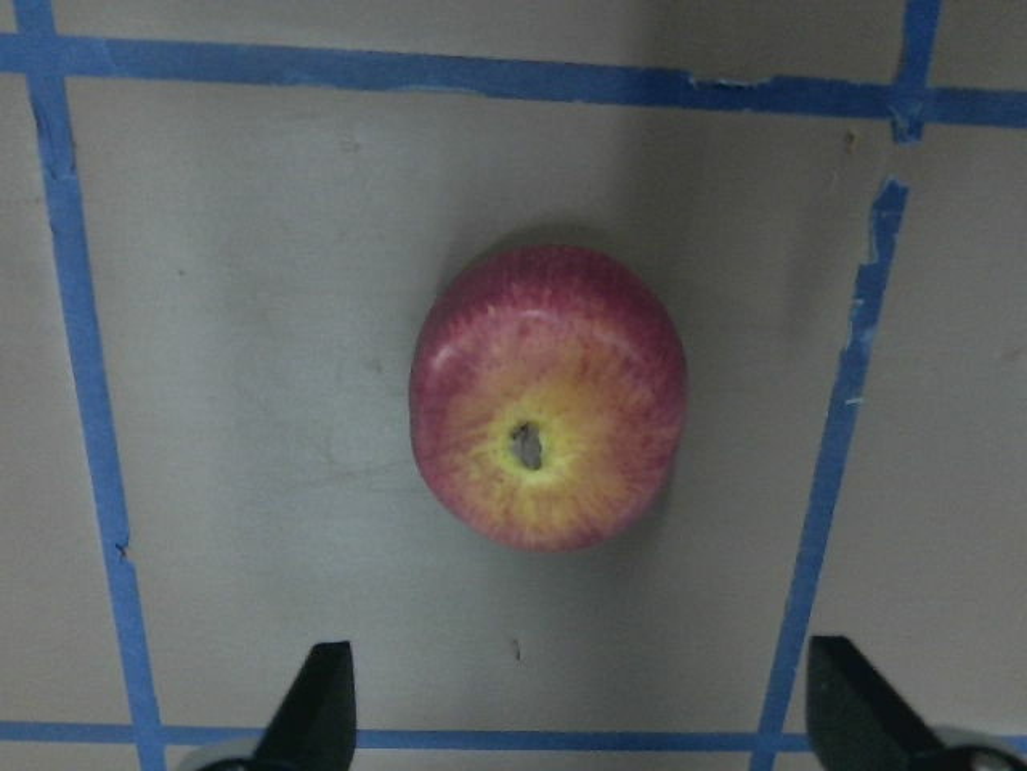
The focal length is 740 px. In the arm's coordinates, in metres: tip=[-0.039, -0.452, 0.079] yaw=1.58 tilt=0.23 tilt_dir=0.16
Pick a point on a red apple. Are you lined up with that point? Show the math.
Red apple: at (548, 376)
Spot straight below the gripper: (546, 469)
Offset right in the picture ~ -0.003 m
Offset up in the picture ~ 0.053 m
Picture right, in the arm's axes = (cos(yaw), sin(yaw)) = (cos(1.58), sin(1.58)) = (-0.009, 1.000)
Picture up, in the arm's axes = (-sin(yaw), cos(yaw)) = (-1.000, -0.009)
Move = offset right * picture right + offset up * picture up = -0.003 * (-0.009, 1.000) + 0.053 * (-1.000, -0.009) = (-0.053, -0.003) m
Goal = tip + move = (-0.039, -0.452) + (-0.053, -0.003) = (-0.092, -0.455) m
Distance to move = sqrt((-0.053)**2 + (-0.003)**2) = 0.053 m
Lined up (within 0.02 m)? 0.053 >= 0.02, so no
